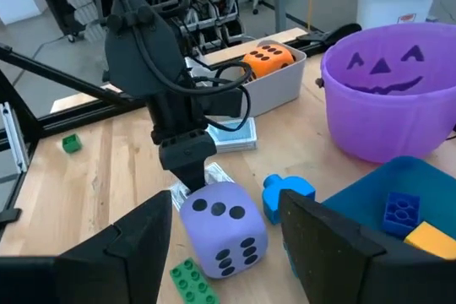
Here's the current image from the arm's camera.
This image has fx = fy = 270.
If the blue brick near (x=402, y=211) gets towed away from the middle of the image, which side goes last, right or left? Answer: left
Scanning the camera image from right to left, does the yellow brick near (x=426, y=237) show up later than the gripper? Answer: no
